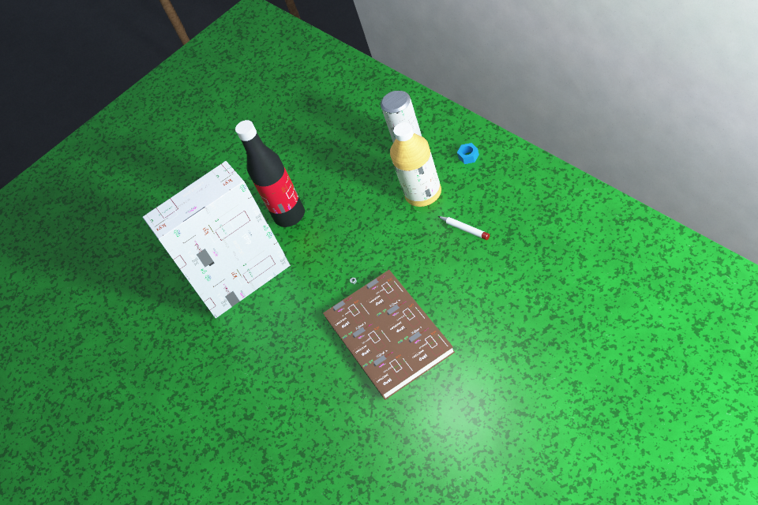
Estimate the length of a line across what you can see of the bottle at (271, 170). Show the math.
Actual span: about 5.7 cm
Opposite edges: (252, 180), (283, 165)
Span in pixels = sqrt((283 - 252)^2 + (180 - 165)^2) = 34 px
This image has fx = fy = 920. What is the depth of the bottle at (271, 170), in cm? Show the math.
Distance from the camera = focal length * actual span / span in pixels = 920 * 5.7 / 34 = 154.2 cm
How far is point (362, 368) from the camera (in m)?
1.443
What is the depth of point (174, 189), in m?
1.791
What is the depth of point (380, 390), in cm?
139.8
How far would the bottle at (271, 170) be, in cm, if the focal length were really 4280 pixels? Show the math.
Distance from the camera = focal length * actual span / span in pixels = 4280 * 5.7 / 34 = 717.5 cm
